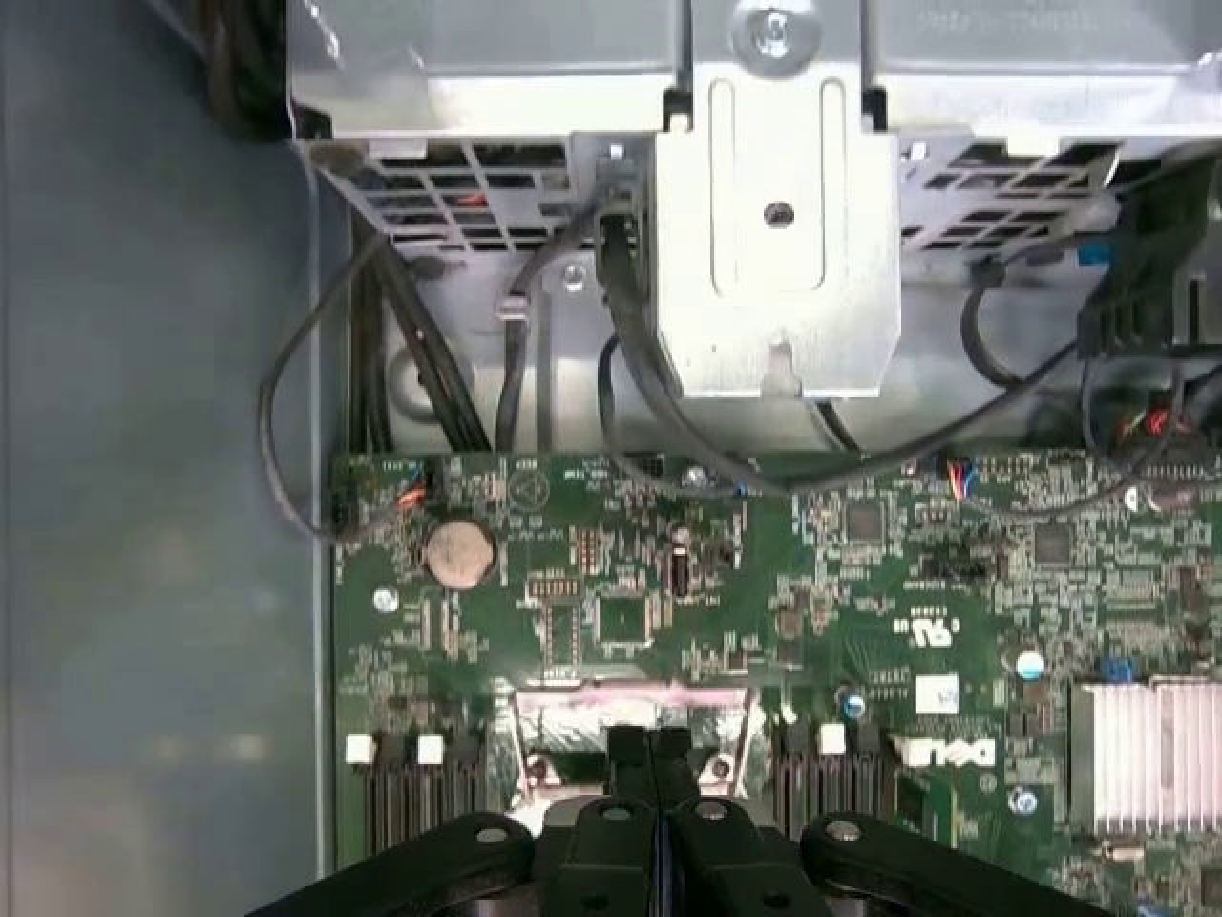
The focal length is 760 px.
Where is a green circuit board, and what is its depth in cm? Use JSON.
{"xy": [923, 629], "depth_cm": 23.0}
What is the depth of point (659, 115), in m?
0.150
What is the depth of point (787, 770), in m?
0.228
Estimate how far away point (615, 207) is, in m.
0.170
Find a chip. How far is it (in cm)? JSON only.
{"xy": [1054, 535], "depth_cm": 23.0}
